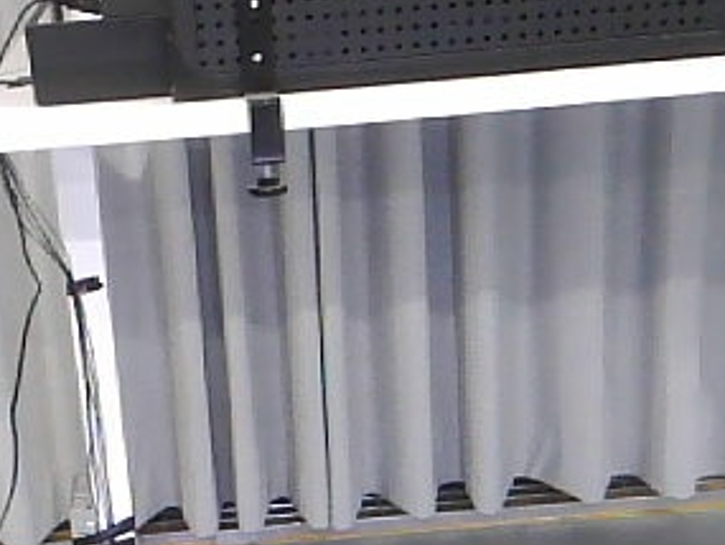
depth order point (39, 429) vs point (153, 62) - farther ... Point (39, 429)
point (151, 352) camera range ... 1.9 meters
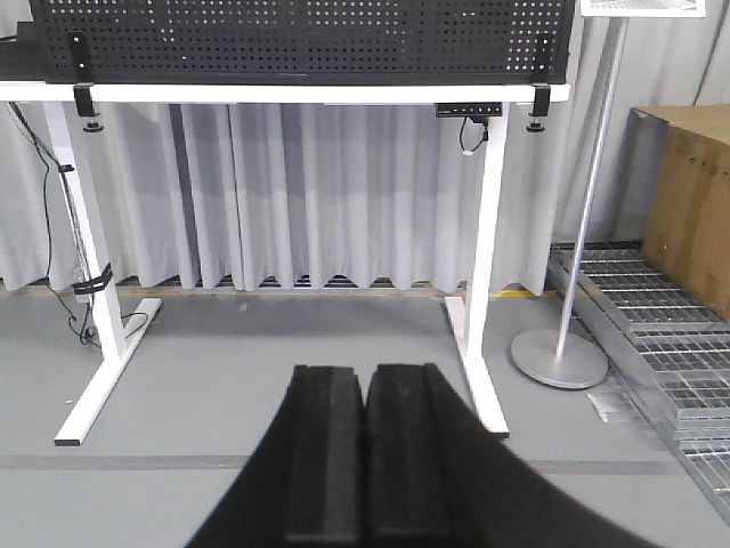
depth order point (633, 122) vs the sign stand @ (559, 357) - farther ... Point (633, 122)
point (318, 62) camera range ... 1.1 meters
